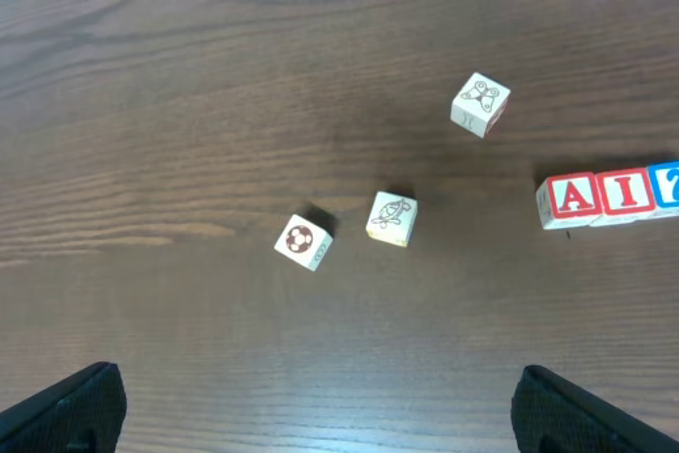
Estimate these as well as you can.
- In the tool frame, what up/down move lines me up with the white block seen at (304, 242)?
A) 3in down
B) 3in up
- A
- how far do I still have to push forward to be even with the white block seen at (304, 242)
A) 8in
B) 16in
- A
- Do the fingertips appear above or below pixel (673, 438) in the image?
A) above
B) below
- A
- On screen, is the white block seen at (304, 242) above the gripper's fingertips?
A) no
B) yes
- B
